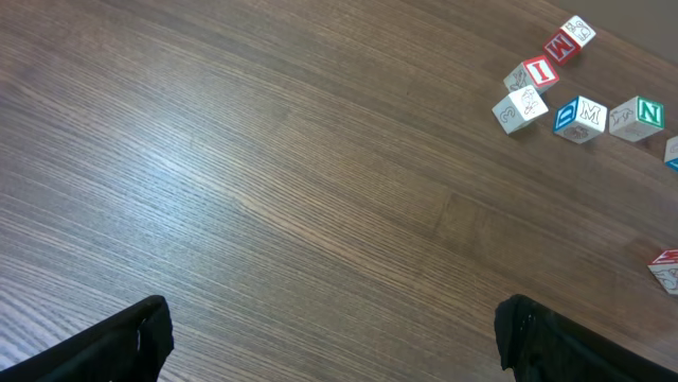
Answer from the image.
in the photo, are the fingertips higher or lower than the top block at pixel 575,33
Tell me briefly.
In the photo, the fingertips appear lower than the top block at pixel 575,33.
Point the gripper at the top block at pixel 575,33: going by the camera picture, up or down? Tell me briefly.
Move up in the image.
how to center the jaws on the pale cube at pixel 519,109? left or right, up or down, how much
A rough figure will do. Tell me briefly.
164mm to the right and 2mm up, then it's aligned.
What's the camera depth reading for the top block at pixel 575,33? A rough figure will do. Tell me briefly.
The top block at pixel 575,33 sits about 350mm away.
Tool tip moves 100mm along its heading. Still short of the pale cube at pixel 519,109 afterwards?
Yes
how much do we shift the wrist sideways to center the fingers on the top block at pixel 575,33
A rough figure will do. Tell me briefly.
Should be 242mm to the right.
